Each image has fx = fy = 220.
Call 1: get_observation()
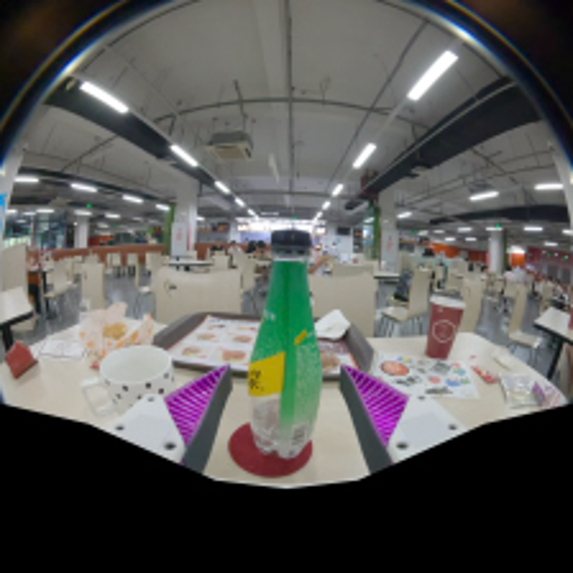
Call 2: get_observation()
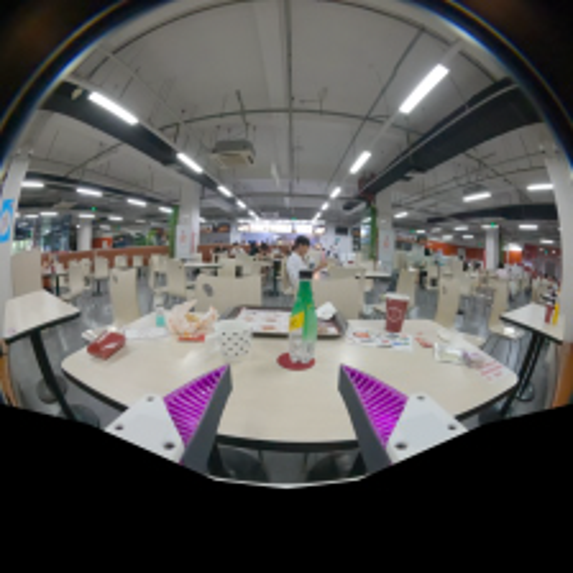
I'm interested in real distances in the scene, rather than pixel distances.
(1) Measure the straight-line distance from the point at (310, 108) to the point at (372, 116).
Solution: ~106 cm
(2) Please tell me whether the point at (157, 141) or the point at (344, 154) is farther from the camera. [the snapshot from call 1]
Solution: That would be the point at (344, 154).
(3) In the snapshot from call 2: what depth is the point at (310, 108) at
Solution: Depth: 283 cm.
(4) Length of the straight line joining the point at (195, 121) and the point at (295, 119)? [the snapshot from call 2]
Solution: My estimate is 188 cm.
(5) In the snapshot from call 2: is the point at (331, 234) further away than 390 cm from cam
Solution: yep
